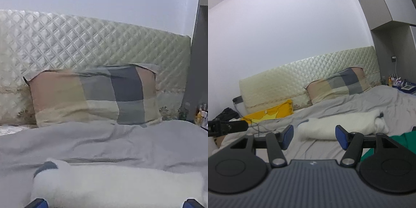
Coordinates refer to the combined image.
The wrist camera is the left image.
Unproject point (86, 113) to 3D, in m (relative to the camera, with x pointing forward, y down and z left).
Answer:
(1.266, 0.046, 0.082)

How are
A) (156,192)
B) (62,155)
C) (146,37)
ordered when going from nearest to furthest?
(156,192), (62,155), (146,37)

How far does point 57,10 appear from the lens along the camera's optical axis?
1.386m

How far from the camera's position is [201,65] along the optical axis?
182.5cm

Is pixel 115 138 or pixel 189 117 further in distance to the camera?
pixel 189 117

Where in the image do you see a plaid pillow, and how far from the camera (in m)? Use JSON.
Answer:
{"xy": [95, 98], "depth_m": 1.338}

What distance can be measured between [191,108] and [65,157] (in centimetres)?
123.2

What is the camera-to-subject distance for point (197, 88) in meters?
1.864

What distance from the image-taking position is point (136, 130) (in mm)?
1246

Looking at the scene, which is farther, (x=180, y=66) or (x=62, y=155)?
(x=180, y=66)

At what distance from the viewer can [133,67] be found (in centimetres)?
149.7

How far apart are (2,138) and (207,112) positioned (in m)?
1.489

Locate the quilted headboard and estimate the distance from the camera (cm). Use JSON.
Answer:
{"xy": [7, 47], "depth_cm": 124.8}

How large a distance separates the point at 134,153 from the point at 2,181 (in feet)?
1.717

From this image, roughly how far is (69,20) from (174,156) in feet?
2.793

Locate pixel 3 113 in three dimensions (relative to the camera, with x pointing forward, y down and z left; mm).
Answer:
(1297, 38, 504)

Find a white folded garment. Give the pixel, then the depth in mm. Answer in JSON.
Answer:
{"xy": [120, 193], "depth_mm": 654}

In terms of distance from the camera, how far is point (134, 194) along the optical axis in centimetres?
65.6

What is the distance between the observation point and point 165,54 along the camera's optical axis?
5.405 ft

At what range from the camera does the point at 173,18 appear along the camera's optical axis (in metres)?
1.740
